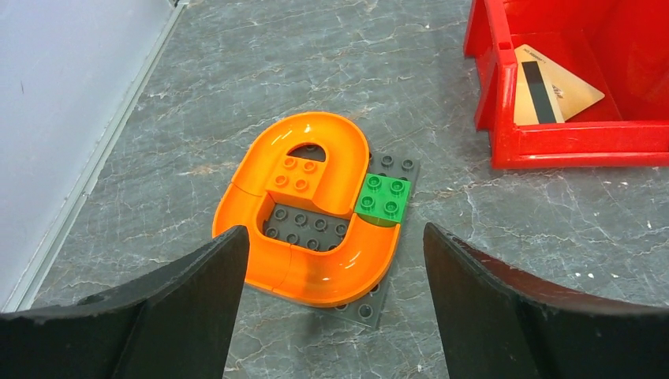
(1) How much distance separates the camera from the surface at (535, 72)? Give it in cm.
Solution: 29 cm, roughly.
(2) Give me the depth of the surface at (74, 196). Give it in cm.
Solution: About 31 cm from the camera.
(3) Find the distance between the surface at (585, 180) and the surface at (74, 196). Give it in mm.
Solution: Somewhere around 427 mm.
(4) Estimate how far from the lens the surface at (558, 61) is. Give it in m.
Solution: 0.30 m, roughly.
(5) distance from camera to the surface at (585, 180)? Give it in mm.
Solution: Estimated at 243 mm.
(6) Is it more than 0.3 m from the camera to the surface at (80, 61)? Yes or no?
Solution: Yes.
